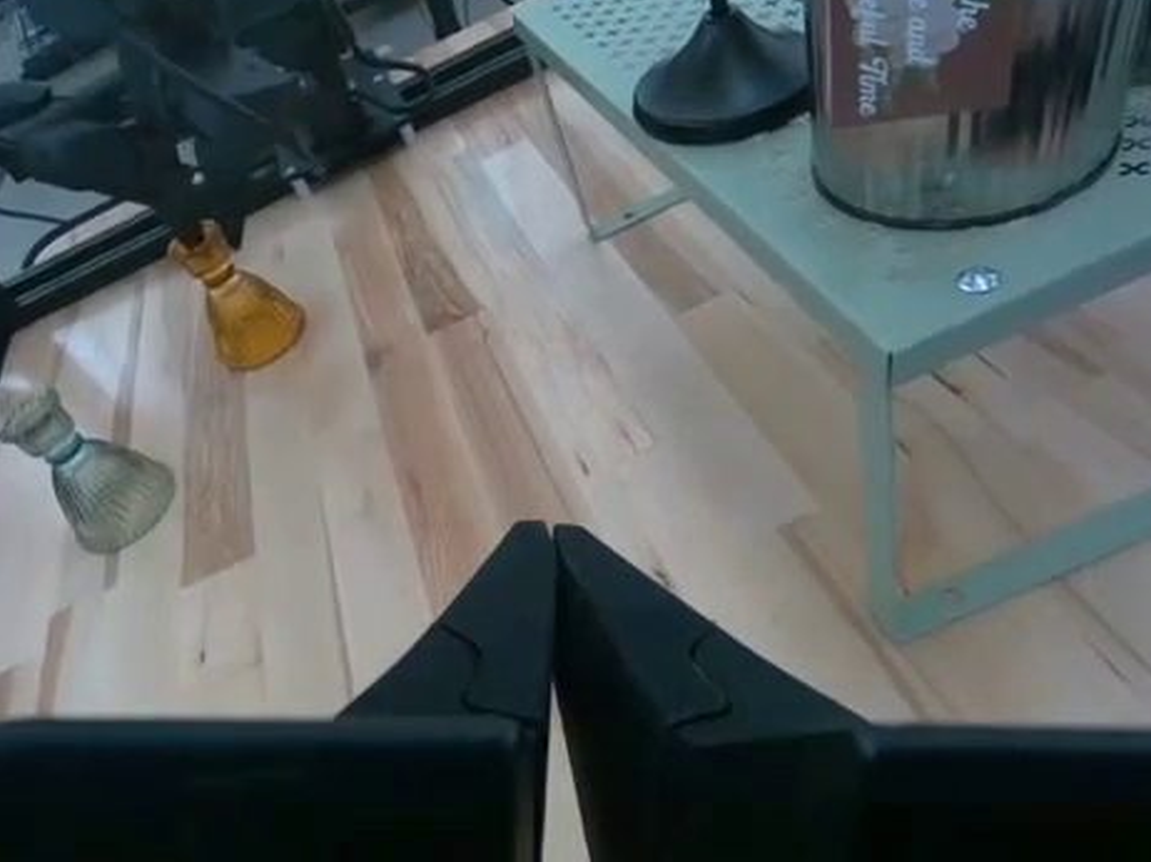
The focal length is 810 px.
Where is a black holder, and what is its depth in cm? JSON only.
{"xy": [726, 90], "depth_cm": 27.3}
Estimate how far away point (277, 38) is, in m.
0.66
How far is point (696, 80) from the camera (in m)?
0.28
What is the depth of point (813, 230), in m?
0.23
